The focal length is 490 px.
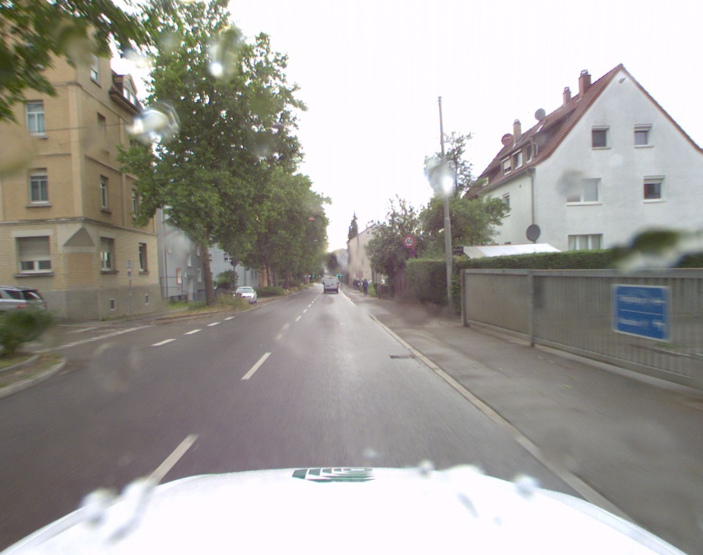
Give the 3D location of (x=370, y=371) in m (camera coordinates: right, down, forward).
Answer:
(0.31, 1.62, 8.53)

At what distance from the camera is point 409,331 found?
1484cm

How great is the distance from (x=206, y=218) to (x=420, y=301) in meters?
10.6

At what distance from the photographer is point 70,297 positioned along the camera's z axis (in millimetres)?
22952

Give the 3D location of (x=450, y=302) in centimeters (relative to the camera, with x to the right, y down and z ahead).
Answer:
(382, 96, 1944)

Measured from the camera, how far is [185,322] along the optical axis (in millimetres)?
21630

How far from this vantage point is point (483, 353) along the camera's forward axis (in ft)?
32.6

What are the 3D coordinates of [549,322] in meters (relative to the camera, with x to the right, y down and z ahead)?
(3.90, 0.89, 9.91)

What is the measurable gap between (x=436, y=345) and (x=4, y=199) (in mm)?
22255

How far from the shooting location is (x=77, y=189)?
22765 mm

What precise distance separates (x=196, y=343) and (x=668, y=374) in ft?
35.1

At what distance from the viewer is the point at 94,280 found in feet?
78.4

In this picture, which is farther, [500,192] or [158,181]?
[500,192]

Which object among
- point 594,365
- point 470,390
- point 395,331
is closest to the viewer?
point 470,390

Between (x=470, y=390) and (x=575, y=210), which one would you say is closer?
(x=470, y=390)

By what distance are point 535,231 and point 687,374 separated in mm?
19544

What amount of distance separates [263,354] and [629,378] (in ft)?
22.4

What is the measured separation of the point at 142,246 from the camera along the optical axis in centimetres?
3085

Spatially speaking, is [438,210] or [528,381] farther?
[438,210]

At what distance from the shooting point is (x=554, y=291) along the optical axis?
9.64 metres

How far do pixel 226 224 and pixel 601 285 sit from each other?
25.3 metres

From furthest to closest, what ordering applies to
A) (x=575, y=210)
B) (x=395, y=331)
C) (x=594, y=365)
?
(x=575, y=210) > (x=395, y=331) > (x=594, y=365)

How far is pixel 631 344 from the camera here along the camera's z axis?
24.0 feet
